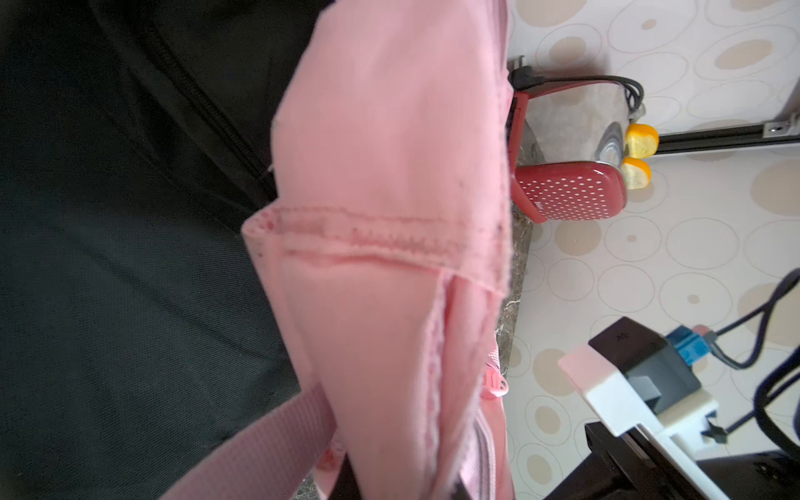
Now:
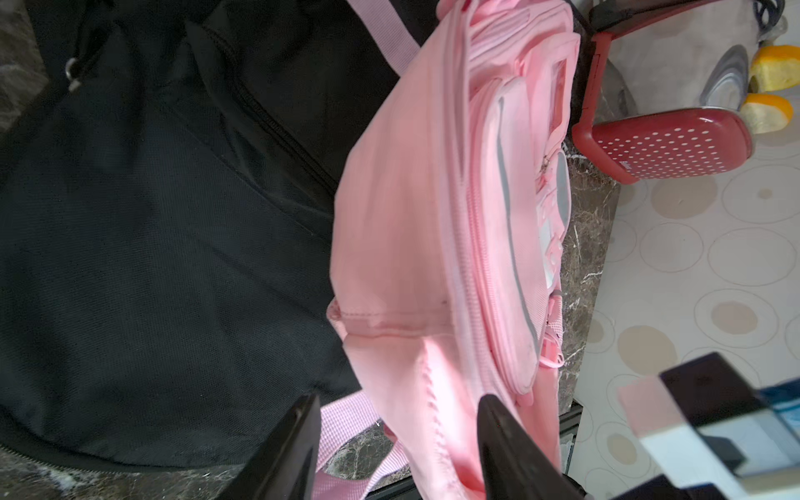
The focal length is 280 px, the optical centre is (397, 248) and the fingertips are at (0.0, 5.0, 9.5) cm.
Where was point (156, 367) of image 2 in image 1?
out of view
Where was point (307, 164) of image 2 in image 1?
[235, 147]
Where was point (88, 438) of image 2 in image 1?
out of view
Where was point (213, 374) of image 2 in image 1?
[53, 437]
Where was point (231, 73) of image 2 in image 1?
[137, 10]
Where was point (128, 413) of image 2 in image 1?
out of view
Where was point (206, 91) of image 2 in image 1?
[98, 20]
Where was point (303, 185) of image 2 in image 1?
[229, 169]
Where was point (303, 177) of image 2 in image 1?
[229, 160]
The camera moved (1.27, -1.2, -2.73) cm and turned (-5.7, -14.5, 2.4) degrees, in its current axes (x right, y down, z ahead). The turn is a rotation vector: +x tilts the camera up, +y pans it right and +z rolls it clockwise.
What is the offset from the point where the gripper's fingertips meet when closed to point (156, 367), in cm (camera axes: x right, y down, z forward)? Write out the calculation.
In image 1: out of view, so can't triangulate
Estimated depth ~ 16.9 cm
Right of the camera ~ -14.6 cm
Down from the camera ~ 6.7 cm
Offset = (right, down, depth) - fingertips = (-14.6, 6.7, 16.9) - (0.0, 5.0, 9.5) = (-14.6, 1.7, 7.4) cm
Between the fingers? no
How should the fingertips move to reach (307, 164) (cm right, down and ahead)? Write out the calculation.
In image 1: (235, 147)
Lens distortion: small
Corrected for the turn = (235, 147) rotated by (5.7, 14.5, -2.4) degrees = (311, 132)
Parallax in y = 132 - 164 = -32 px
Pixels from centre = 132 - 248 = -116 px
Depth = (focal length * move down - pixels from centre * move ahead) / parallax = (280 * (-1.2) - (-116) * (-2.73)) / (-32) = (-336 - 316.68) / (-32) = -652.68 / (-32) = 20.4 cm
Right of the camera ~ -6.6 cm
Down from the camera ~ -5.8 cm
Offset = (right, down, depth) - fingertips = (-6.6, -5.8, 20.4) - (0.0, 5.0, 9.5) = (-6.6, -10.8, 10.9) cm
Between the fingers? no
